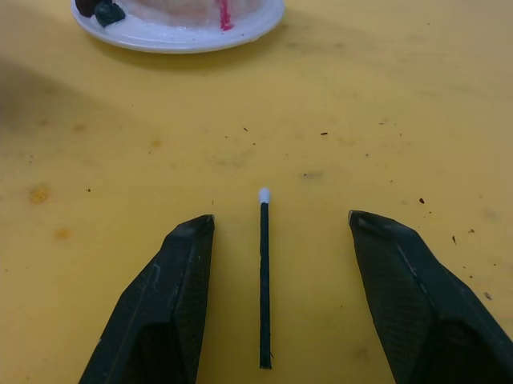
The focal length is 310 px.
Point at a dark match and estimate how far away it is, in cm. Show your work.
Position in the image: (264, 276)
Endpoints: (264, 188), (265, 368)
Apparent size = √((265 - 264)² + (368 - 188)²) = 180 px
Real size ≈ 5.7 cm
Depth = focal length × real size / apparent size = 310 × 5.7 / 180 = 9.8 cm
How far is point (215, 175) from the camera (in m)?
0.117
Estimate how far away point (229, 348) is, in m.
0.080
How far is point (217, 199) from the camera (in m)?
0.110
